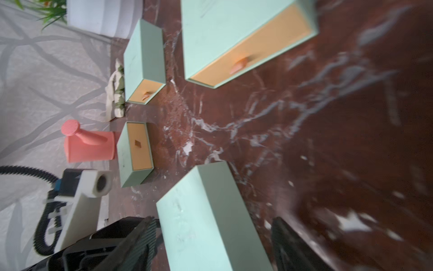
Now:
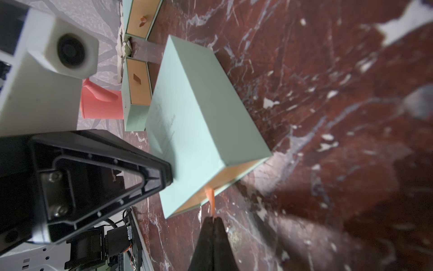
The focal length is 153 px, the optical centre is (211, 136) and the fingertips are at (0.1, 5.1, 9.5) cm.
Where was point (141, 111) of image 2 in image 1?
[141, 174]
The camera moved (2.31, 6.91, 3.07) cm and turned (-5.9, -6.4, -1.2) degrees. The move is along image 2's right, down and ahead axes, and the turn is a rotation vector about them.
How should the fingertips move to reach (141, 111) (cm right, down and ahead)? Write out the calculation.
Same point in image 1: (141, 174)
Lens distortion: small, but non-square pixels can throw off triangulation
Depth by eye: about 25.5 cm
Right of the camera: about -11.8 cm
Down from the camera: about -3.9 cm
Offset = (right, down, depth) - fingertips = (-11.8, -3.9, 25.5) - (0.1, 5.1, 9.5) = (-11.9, -9.0, 16.0) cm
Between the fingers? no
